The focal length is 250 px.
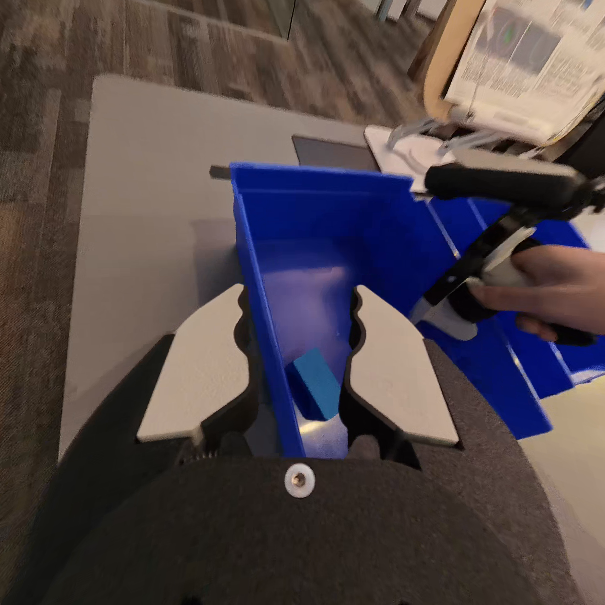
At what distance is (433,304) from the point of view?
0.823ft

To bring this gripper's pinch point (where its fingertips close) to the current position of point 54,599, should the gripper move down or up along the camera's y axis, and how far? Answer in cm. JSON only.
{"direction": "down", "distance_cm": 5.0}

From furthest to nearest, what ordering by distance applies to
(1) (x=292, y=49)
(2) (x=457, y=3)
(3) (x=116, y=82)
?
1. (1) (x=292, y=49)
2. (3) (x=116, y=82)
3. (2) (x=457, y=3)

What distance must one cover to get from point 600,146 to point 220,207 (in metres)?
1.72

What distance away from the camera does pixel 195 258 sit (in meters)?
0.28

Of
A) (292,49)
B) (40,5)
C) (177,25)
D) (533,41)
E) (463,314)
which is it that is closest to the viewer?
(463,314)

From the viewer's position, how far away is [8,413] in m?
0.70

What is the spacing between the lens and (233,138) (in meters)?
0.38

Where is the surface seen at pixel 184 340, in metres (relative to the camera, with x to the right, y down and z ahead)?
(-0.041, 0.013, 0.089)

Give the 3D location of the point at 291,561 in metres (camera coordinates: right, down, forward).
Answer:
(-0.002, 0.041, 0.040)

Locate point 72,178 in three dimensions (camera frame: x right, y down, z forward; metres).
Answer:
(-0.948, -0.511, 1.046)

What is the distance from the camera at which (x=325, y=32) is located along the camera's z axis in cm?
245.9

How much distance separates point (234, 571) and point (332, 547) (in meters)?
0.02

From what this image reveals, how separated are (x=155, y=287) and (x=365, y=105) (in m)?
2.50

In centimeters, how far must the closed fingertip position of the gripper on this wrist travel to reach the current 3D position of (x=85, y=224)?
25.9

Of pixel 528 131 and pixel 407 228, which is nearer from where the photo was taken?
pixel 407 228

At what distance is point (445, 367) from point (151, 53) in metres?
2.31

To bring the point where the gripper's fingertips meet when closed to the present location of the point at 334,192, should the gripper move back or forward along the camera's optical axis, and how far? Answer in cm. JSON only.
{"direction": "forward", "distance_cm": 13.7}

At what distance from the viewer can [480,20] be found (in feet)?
0.91

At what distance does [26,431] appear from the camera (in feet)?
2.30

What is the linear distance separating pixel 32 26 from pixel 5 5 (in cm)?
18.6

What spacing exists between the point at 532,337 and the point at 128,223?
0.46 metres

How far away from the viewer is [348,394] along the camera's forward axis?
0.236 ft

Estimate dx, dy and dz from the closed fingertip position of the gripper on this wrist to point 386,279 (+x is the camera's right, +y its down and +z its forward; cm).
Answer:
(11.4, -2.3, 19.8)

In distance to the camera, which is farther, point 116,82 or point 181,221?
point 116,82

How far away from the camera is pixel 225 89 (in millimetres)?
1604

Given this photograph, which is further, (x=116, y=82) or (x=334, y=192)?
(x=116, y=82)
